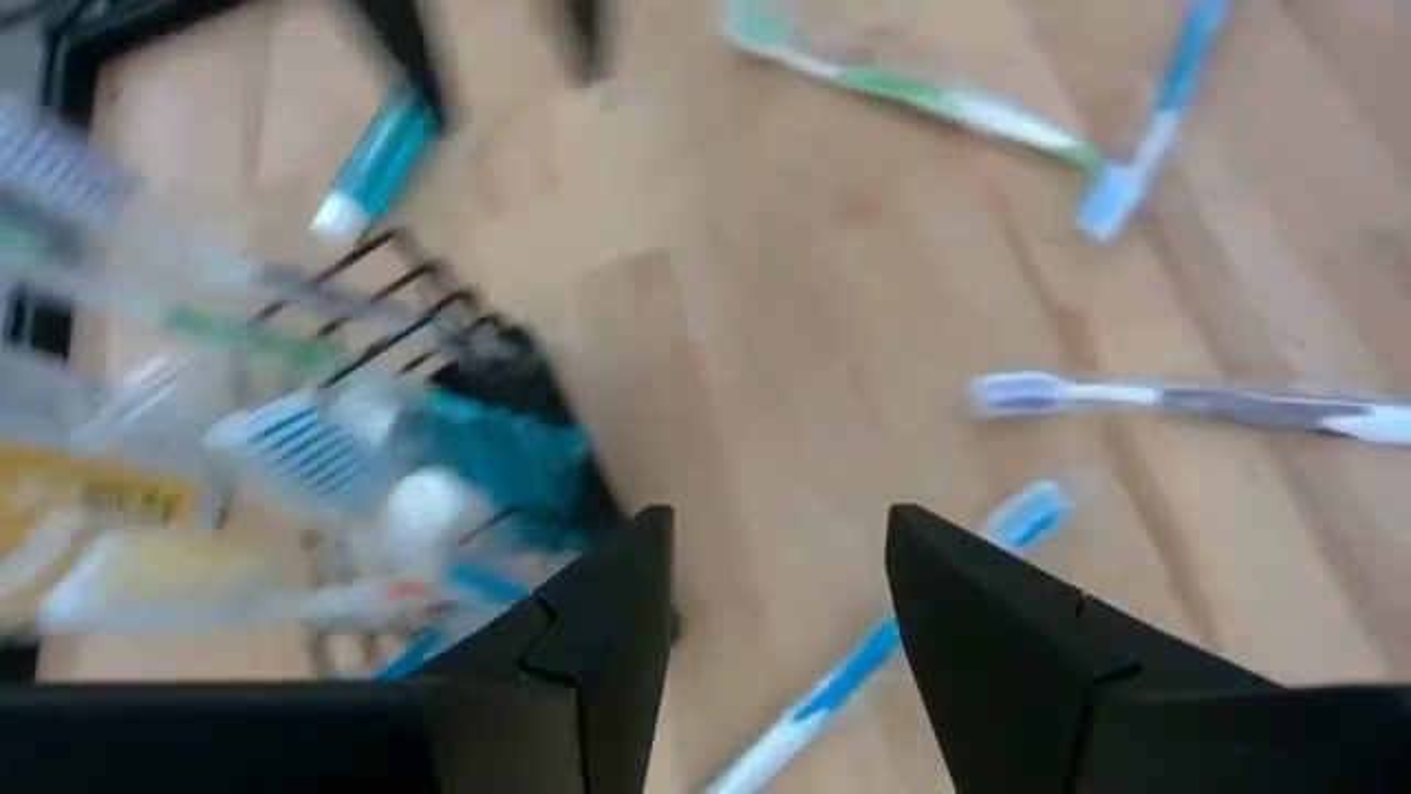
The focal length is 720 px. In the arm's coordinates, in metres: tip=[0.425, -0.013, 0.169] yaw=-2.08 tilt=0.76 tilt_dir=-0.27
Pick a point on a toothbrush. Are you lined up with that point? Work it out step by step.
Toothbrush: at (1363, 417)
Going straight down, the gripper lands at: (843, 624)
Error right in the image: about 0.177 m
Error up in the image: about 0.061 m
Image right, in the arm's axes = (cos(yaw), sin(yaw)) = (cos(-2.08), sin(-2.08)) = (-0.487, -0.873)
Image up, in the arm's axes = (-sin(yaw), cos(yaw)) = (0.873, -0.487)
Move = error right * image right + error up * image up = 0.177 * (-0.487, -0.873) + 0.061 * (0.873, -0.487) = (-0.033, -0.184) m
Goal = tip + move = (0.425, -0.013) + (-0.033, -0.184) = (0.392, -0.197) m
Distance to move = sqrt((-0.033)^2 + (-0.184)^2) = 0.187 m
Lined up (within 0.02 m)? 0.187 >= 0.02, so no
